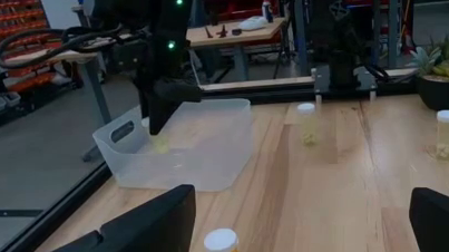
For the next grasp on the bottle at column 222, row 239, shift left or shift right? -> Left
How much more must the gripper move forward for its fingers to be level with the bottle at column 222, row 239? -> 14.7 cm
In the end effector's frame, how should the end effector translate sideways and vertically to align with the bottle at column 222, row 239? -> Left 5.5 cm, down 11.4 cm
